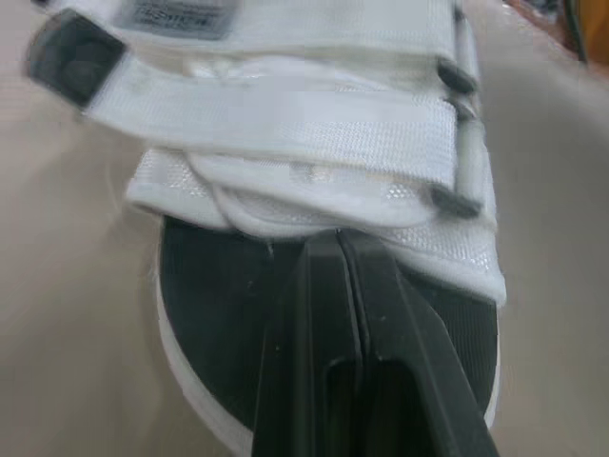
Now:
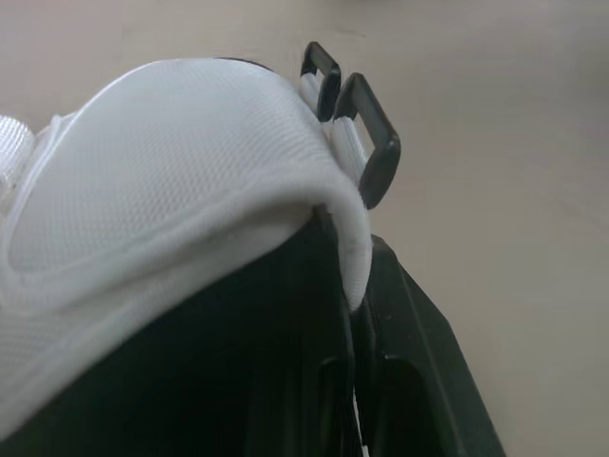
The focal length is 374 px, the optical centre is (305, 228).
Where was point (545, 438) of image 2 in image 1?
out of view
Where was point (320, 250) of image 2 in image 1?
moved
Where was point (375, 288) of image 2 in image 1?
on the gripper
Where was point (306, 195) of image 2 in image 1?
moved
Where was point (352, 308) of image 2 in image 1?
moved
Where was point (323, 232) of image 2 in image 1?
moved
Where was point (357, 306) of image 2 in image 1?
moved
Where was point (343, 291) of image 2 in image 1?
moved
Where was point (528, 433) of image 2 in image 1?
out of view
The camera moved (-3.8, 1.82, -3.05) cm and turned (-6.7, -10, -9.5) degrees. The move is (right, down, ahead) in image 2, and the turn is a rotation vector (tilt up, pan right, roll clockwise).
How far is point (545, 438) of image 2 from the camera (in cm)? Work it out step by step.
Match in image 1: out of view, so can't triangulate
Depth ≈ 9.6 cm
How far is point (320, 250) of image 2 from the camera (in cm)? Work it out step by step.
Match in image 1: it moved, so can't triangulate
Depth ≈ 6.8 cm
